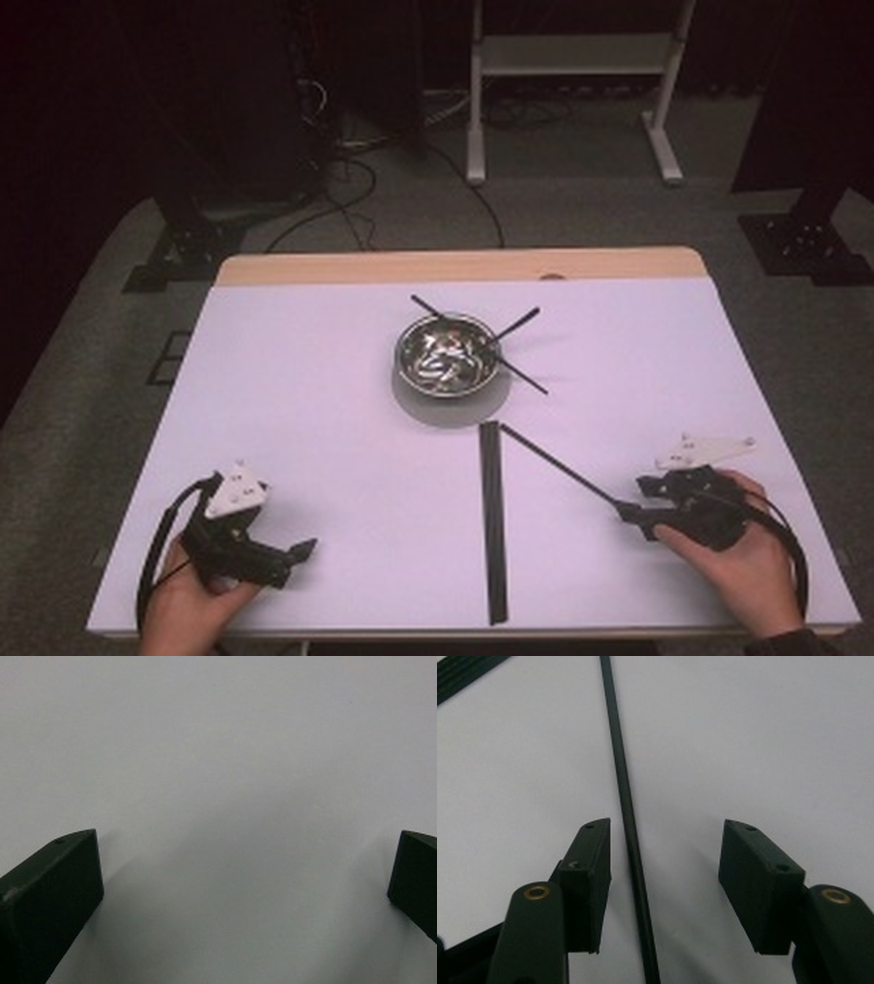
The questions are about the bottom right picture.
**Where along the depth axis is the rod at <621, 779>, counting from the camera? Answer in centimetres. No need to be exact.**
Somewhere near 13 centimetres.

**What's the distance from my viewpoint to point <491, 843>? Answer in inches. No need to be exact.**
I'd estimate 5 inches.

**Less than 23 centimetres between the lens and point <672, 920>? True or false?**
True.

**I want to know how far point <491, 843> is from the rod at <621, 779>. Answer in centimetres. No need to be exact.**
roughly 6 centimetres

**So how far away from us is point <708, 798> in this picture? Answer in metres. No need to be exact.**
Point <708, 798> sits about 0.13 metres away.

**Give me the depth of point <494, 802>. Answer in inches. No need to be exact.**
About 5 inches.

